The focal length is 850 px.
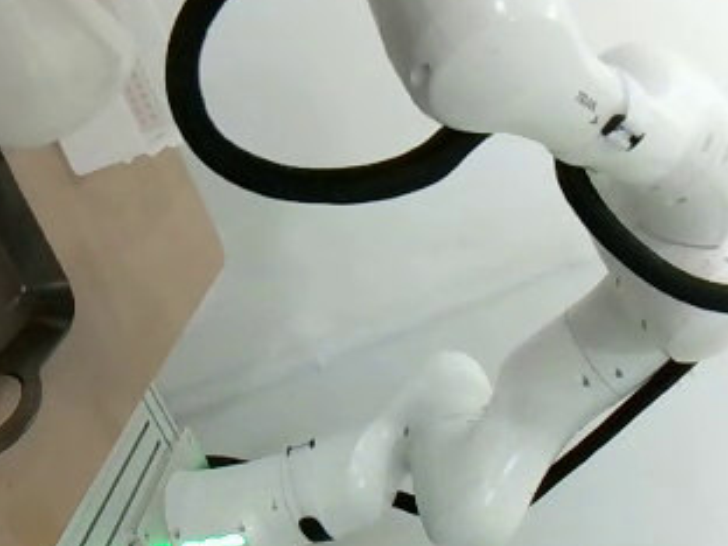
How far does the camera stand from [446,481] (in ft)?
2.756

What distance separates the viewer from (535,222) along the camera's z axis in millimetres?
1681

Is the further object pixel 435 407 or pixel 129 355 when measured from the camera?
pixel 435 407

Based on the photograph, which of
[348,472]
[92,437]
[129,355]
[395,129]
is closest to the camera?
[92,437]

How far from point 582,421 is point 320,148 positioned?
0.953m

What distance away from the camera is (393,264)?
173.4cm

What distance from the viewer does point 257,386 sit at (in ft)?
5.964

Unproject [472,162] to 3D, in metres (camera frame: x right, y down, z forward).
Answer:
(0.214, -0.218, 1.650)

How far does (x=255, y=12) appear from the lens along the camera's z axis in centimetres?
153.9

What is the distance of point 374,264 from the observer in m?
1.736

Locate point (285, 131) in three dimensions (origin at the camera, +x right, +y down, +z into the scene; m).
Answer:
(-0.149, -0.276, 1.635)

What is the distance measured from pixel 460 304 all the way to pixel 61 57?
137.8 centimetres

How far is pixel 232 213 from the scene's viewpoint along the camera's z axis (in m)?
1.706

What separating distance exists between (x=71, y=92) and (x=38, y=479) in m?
0.240

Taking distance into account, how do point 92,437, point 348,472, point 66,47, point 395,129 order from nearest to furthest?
1. point 66,47
2. point 92,437
3. point 348,472
4. point 395,129

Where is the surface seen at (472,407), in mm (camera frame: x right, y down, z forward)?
(120, 145, 916)

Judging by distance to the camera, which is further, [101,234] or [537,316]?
[537,316]

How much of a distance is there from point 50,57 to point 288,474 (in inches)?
23.88

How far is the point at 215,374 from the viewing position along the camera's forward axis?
180.6cm

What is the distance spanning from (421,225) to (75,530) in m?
1.086

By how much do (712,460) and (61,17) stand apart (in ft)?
5.601

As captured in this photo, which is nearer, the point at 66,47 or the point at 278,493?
the point at 66,47

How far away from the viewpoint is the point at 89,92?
0.458m
